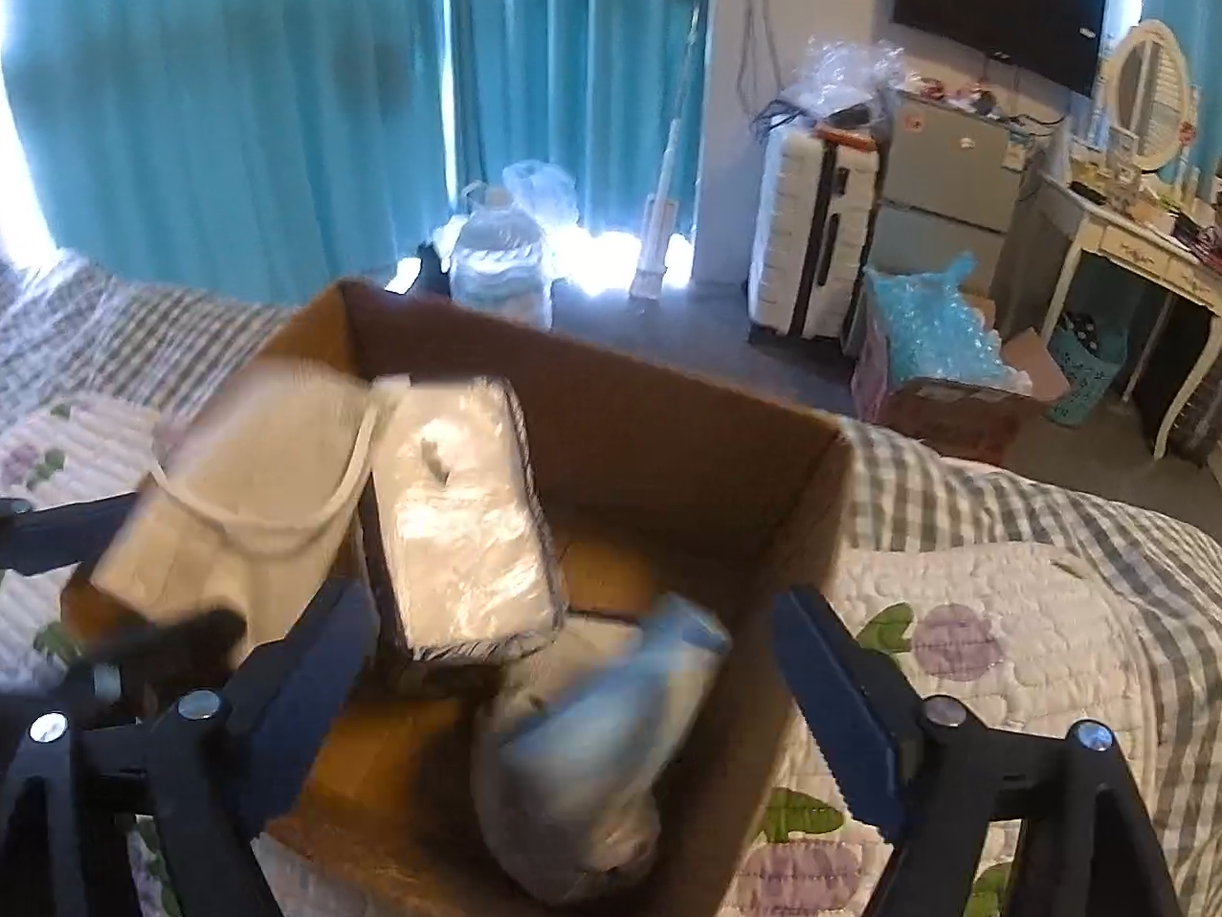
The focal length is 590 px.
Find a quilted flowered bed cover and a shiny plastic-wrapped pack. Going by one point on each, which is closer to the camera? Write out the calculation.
Quilted flowered bed cover: at (1006, 642), depth ≈ 19.9 cm
Shiny plastic-wrapped pack: at (460, 520), depth ≈ 15.4 cm
Depths: 15.4 < 19.9
Answer: shiny plastic-wrapped pack
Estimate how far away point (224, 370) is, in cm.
38.3
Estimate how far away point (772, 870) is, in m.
0.171
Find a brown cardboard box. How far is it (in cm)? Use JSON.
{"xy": [777, 508], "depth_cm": 22.5}
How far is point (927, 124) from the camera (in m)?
1.136
